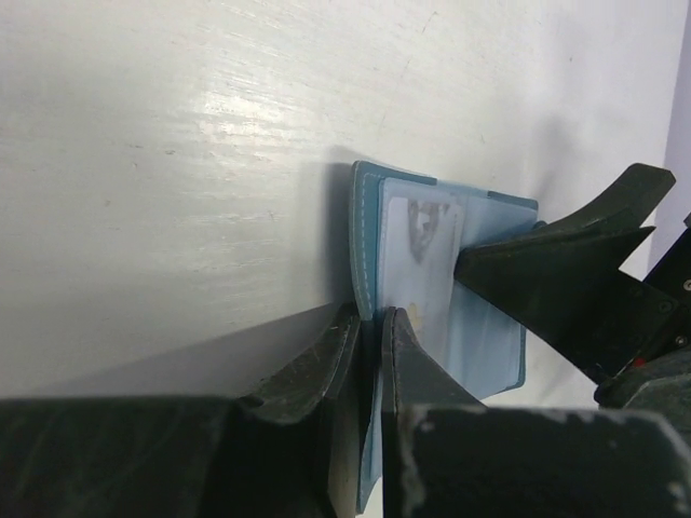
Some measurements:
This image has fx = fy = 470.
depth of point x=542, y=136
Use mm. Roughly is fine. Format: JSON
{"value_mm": 253}
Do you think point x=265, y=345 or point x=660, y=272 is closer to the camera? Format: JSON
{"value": "point x=265, y=345"}
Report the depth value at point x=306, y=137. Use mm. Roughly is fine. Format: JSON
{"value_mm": 130}
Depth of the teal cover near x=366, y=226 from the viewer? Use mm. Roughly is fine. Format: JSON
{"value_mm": 140}
